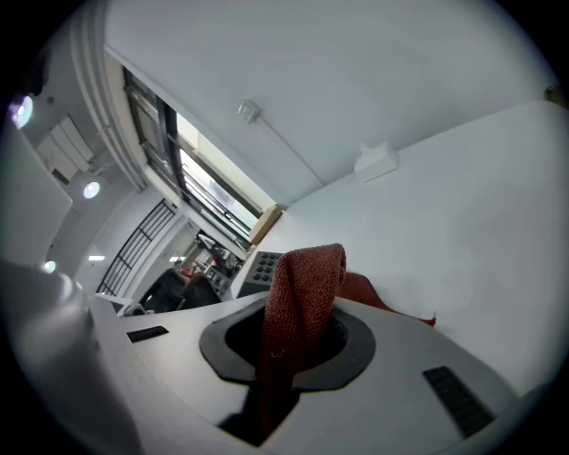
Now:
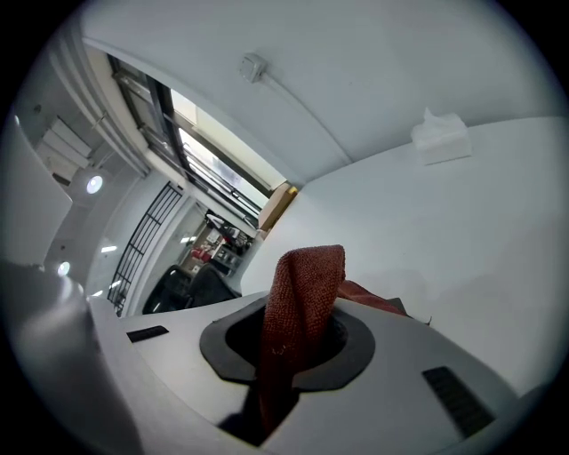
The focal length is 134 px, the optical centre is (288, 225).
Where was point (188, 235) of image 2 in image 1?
[177, 255]
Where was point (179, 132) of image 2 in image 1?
[179, 153]
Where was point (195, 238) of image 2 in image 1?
[184, 258]
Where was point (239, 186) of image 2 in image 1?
[232, 208]
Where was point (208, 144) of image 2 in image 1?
[206, 167]
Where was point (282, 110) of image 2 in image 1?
[271, 146]
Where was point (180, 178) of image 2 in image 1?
[176, 196]
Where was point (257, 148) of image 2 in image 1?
[250, 175]
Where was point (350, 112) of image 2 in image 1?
[320, 148]
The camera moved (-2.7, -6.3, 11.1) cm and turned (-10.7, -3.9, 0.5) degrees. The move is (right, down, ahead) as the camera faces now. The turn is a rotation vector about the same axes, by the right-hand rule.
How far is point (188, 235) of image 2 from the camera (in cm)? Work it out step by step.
Same point in image 1: (177, 255)
Lens distortion: too large to triangulate
Depth ~ 400.2 cm
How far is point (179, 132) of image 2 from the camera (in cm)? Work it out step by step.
Same point in image 1: (179, 153)
Lens distortion: too large to triangulate
Depth ~ 139.8 cm
